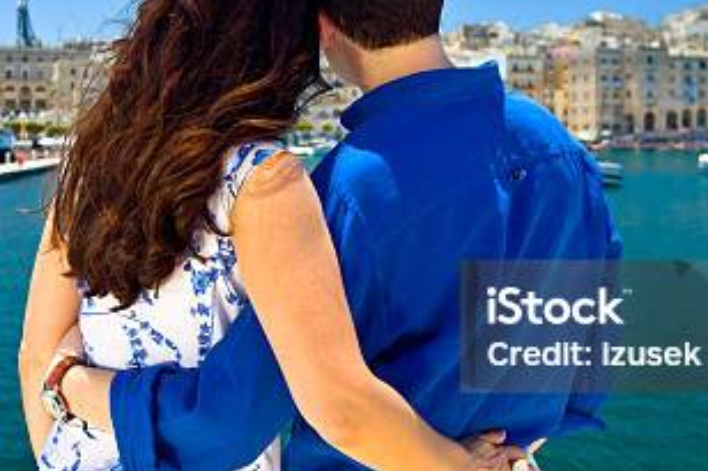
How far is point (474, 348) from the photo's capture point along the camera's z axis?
50.2 inches

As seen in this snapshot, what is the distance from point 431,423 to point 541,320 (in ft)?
0.73

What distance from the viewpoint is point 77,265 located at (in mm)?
1193

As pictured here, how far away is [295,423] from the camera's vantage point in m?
1.40

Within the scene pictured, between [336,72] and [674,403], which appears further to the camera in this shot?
[674,403]

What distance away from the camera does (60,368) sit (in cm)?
124

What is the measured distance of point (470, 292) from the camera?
1231 mm

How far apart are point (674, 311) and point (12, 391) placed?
23.3ft

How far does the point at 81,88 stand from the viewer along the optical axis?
1.29 meters

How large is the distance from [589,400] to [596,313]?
0.16 meters

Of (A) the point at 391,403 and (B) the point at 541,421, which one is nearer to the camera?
(A) the point at 391,403

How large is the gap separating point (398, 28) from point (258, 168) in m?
0.33

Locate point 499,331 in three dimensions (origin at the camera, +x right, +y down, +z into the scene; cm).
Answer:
(21, 13, 127)

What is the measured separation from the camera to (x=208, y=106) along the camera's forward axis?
1096 mm

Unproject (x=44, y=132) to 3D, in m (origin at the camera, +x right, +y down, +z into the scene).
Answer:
(-26.57, -8.92, 75.13)

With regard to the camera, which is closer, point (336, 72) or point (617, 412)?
point (336, 72)

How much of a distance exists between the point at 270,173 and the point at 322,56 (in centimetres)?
36

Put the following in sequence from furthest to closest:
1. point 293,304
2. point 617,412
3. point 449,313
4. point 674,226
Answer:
1. point 674,226
2. point 617,412
3. point 449,313
4. point 293,304

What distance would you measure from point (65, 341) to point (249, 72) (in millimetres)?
490

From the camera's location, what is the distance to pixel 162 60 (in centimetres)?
111

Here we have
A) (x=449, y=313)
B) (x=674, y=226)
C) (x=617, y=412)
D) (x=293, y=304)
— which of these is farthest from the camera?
(x=674, y=226)

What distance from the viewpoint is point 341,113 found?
1250 mm

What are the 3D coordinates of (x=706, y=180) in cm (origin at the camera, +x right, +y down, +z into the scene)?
(2065, -329, 5234)
